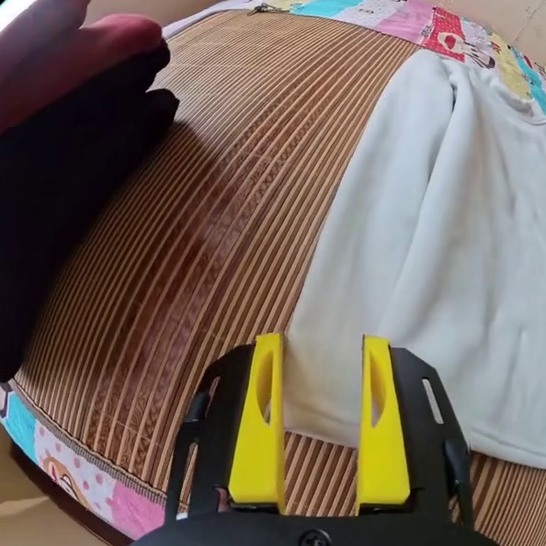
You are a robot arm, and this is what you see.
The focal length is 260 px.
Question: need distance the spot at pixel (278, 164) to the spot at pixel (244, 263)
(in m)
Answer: 0.11

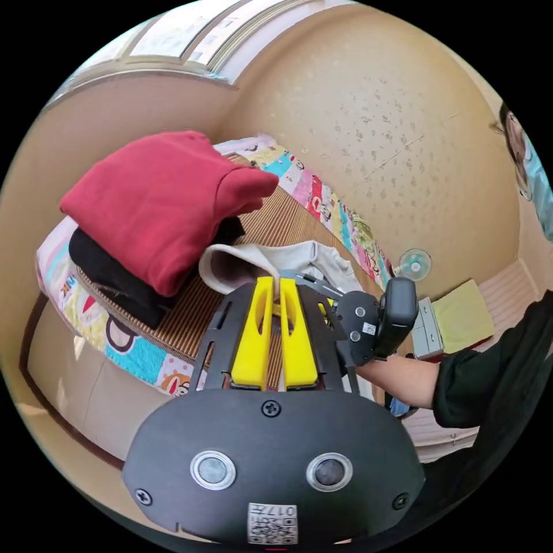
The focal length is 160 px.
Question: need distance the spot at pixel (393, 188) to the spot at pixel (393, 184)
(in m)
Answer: 0.04

